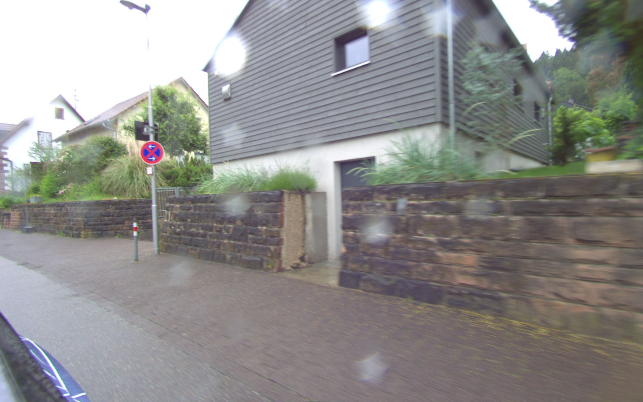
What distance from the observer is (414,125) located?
5.65 m

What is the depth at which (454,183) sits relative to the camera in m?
3.97

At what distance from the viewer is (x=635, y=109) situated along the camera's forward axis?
15076 mm

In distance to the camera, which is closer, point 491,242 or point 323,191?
point 491,242

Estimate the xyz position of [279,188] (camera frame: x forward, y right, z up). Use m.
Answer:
(6.57, -0.73, 0.22)

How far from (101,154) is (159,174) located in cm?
346

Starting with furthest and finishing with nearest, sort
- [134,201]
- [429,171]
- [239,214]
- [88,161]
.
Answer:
[88,161], [134,201], [239,214], [429,171]

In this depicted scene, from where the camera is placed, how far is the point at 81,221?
516 inches

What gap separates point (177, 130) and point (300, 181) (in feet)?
49.2

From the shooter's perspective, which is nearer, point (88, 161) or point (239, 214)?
point (239, 214)

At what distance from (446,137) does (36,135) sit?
38.6 m

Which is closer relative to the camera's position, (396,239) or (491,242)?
(491,242)

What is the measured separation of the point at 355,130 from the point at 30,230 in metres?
18.3

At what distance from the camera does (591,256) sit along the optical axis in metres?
3.06

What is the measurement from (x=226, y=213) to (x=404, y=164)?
3.84 metres

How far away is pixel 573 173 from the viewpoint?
4.79 m

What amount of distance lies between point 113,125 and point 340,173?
21.1 metres

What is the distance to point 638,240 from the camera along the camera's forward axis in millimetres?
2875

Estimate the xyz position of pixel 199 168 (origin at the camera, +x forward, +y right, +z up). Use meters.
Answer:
(16.47, -5.77, 1.53)

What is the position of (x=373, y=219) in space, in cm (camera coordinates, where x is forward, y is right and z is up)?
(466, 79, -27)

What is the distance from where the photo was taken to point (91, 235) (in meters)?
13.1

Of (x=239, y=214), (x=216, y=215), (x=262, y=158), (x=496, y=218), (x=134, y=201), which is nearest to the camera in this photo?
(x=496, y=218)

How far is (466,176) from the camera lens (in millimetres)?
4508
